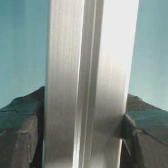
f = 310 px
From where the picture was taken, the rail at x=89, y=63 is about 11.2 centimeters away.
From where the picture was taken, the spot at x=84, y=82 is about 11.4 centimeters away.
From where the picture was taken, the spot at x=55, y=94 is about 11.2 centimeters away.
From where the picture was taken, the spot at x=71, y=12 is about 10.6 centimeters away.
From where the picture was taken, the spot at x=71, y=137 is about 11.6 centimeters away.
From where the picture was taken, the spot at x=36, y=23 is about 32.3 centimeters away.
